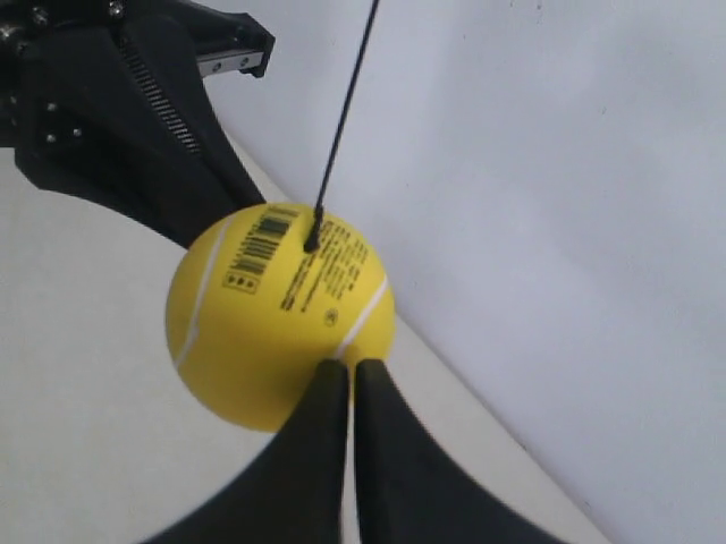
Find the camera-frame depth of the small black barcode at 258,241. 11 cm
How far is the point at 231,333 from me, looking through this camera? 11 cm
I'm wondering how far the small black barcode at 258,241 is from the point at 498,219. 28 cm
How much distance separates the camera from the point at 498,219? 37 cm
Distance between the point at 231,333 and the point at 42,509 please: 22 cm
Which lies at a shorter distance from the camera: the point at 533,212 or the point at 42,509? The point at 42,509
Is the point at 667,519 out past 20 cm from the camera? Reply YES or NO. YES
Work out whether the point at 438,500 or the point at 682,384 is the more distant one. The point at 682,384
